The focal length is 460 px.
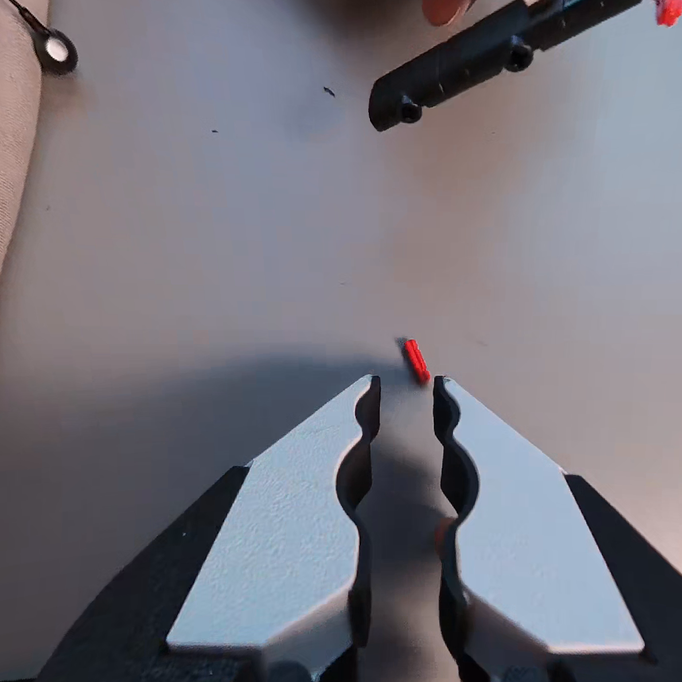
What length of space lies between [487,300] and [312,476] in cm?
10.4

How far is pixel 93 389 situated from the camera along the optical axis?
17.5 centimetres

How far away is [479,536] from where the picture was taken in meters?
0.072

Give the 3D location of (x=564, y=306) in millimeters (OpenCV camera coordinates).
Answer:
(82, -11, 161)

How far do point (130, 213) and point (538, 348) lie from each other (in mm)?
157

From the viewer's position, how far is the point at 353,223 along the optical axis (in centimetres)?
18.2

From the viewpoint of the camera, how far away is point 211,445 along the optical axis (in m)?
0.163

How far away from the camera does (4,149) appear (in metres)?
0.195

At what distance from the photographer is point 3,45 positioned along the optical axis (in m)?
0.200

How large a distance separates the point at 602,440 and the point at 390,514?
78 mm

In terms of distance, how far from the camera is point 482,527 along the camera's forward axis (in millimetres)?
74

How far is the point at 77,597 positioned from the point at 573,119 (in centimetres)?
24.5

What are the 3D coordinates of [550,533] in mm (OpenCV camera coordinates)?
(37, 34, 71)

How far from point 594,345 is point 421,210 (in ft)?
0.263

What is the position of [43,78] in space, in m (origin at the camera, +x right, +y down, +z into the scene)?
(-0.108, -0.094, 0.218)

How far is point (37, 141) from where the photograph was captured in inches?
8.27

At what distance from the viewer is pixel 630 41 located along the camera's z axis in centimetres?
19.1
